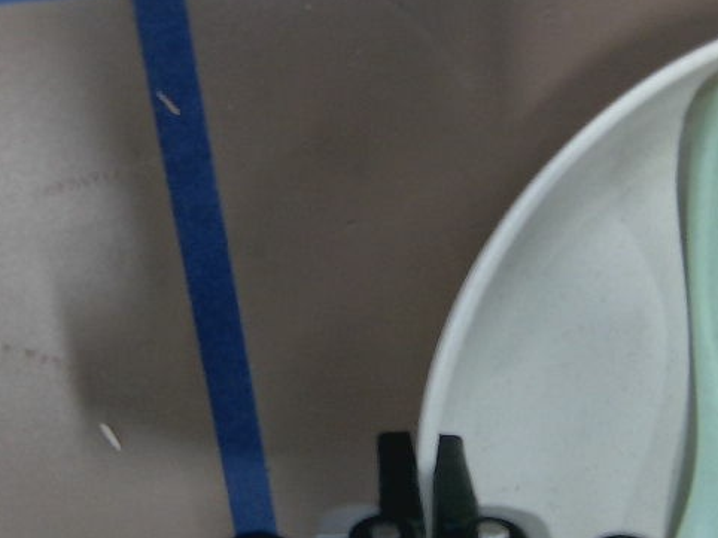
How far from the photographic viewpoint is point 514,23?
159 mm

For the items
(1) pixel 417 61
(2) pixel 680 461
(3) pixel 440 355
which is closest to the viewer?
(1) pixel 417 61

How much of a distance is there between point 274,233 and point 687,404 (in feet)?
0.409

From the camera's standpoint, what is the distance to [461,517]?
11.5cm

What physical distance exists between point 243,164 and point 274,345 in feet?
0.146

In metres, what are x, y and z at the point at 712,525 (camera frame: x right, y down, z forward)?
(0.104, 0.076, 0.206)

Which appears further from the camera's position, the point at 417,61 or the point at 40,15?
the point at 417,61

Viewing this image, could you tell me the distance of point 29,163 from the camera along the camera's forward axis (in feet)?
0.473

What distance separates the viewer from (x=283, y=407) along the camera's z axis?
17.5cm

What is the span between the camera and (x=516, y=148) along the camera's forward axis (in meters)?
0.169

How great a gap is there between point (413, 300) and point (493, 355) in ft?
0.083

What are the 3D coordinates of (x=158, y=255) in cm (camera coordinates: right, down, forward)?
(-4.5, -0.3, 15.6)

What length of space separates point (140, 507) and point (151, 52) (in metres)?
0.109

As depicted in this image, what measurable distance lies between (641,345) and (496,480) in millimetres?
53

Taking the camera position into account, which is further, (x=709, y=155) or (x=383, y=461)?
(x=709, y=155)

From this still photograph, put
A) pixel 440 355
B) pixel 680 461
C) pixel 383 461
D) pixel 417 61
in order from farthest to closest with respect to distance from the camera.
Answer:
pixel 680 461 → pixel 440 355 → pixel 417 61 → pixel 383 461

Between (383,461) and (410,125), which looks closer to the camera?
(383,461)

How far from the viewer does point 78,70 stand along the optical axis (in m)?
0.141

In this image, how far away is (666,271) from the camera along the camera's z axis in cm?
18.1

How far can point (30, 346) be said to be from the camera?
155 millimetres

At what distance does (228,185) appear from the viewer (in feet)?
0.509

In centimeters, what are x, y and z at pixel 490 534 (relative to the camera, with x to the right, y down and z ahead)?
(2.1, 4.1, 10.9)
